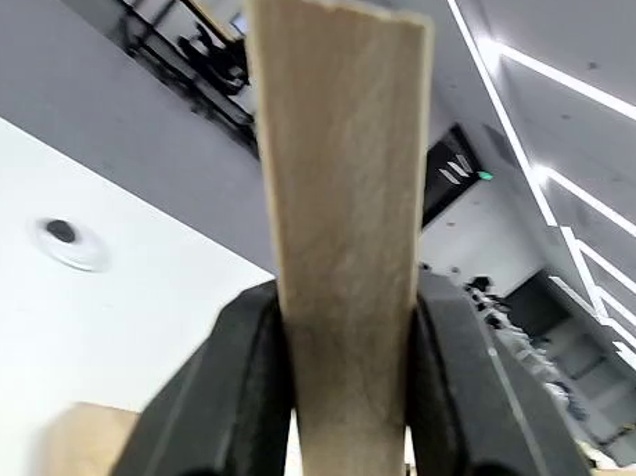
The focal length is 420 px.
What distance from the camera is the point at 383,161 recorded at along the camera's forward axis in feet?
0.21

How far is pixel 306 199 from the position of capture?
0.215 ft

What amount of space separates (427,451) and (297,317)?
0.03 meters

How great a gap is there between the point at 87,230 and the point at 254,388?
0.45 m

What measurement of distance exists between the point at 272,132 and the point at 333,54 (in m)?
0.01

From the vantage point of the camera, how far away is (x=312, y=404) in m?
0.08

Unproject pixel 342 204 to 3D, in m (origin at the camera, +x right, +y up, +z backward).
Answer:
(0.004, 0.005, -0.066)

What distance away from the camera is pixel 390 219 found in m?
0.07

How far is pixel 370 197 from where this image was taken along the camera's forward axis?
6.6 centimetres

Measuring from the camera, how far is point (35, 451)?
0.799 feet

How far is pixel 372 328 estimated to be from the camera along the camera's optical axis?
2.81 inches

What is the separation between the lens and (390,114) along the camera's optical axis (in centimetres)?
6.4

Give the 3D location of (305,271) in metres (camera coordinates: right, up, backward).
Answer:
(-0.002, -0.006, -0.069)

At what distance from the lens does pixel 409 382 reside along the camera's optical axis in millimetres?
76

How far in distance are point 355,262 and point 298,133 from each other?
0.86 inches

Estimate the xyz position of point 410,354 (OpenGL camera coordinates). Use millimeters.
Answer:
(17, -21, -74)

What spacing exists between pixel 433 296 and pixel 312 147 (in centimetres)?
3.4
